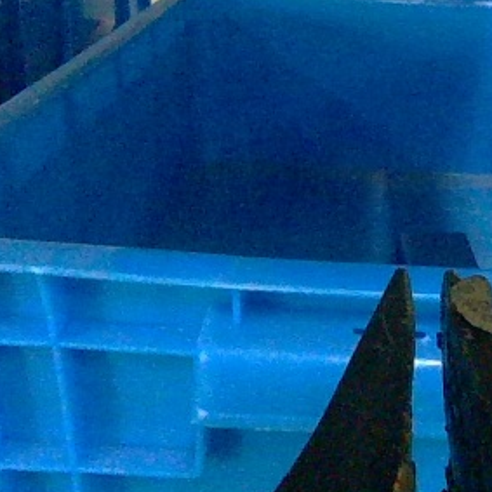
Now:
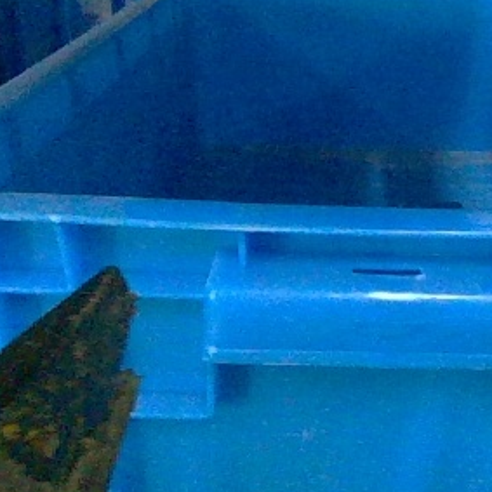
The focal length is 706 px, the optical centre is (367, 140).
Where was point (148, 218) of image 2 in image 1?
[137, 272]
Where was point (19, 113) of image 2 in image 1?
[10, 141]
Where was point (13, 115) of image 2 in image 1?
[3, 143]
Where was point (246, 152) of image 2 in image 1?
[246, 169]
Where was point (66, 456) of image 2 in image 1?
on the gripper
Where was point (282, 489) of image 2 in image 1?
out of view
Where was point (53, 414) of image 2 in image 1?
on the gripper
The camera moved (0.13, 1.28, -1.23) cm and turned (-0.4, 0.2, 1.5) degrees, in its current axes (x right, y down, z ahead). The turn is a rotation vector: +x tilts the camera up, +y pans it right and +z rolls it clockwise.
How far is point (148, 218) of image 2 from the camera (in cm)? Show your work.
In image 1: (137, 272)
Lens distortion: small
With the camera's turn undone = (137, 272) rotated by (0.4, -0.2, -1.5) degrees = (138, 273)
Shift in y = 273 − 218 = 55 px
Pixels from centre = 273 − 140 = 133 px
Depth = (focal length × move down − pixels from centre × move ahead) / shift = (706 × 1.28 − 133 × (-1.23)) / 55 = (903.68 − (-163.59)) / 55 = 1067.27 / 55 = 19.4 cm
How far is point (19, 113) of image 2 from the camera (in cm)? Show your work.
In image 1: (10, 141)
Lens distortion: small
With the camera's turn undone = (10, 141) rotated by (0.4, -0.2, -1.5) degrees = (7, 145)
Shift in y = 145 − 113 = 32 px
Pixels from centre = 145 − 140 = 5 px
Depth = (focal length × move down − pixels from centre × move ahead) / shift = (706 × 1.28 − 5 × (-1.23)) / 32 = (903.68 − (-6.15)) / 32 = 909.83 / 32 = 28.4 cm
